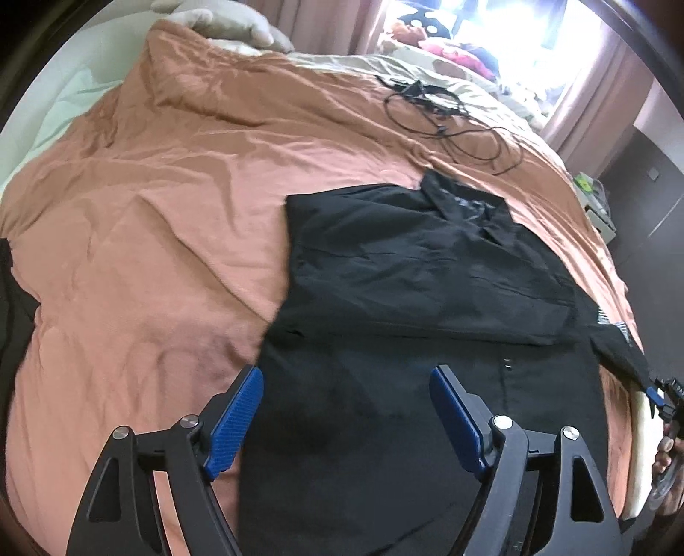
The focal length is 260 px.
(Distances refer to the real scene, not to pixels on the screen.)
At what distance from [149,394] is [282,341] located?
12.6 cm

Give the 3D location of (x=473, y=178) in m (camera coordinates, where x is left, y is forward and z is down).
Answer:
(-0.264, 0.451, -0.241)

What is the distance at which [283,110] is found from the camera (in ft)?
1.365

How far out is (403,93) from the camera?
1.584 ft

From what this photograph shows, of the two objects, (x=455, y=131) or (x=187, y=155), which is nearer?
(x=187, y=155)

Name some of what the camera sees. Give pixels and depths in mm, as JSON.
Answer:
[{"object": "orange-brown cover", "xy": [162, 205], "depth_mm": 270}, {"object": "large black jacket", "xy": [410, 273], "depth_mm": 259}]

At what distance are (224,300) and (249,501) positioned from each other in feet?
0.564

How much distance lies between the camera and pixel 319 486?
5.88 inches

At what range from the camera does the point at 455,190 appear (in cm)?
40.1

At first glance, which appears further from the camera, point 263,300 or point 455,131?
point 455,131

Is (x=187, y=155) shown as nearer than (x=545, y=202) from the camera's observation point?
Yes

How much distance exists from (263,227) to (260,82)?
406 millimetres

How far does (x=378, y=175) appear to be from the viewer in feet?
1.291

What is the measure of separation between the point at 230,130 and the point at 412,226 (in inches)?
14.45

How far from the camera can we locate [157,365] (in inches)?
6.97

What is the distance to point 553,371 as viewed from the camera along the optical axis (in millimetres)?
250

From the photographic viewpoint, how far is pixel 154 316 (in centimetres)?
19.9

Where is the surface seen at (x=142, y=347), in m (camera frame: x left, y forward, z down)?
(0.177, 0.181, 0.044)
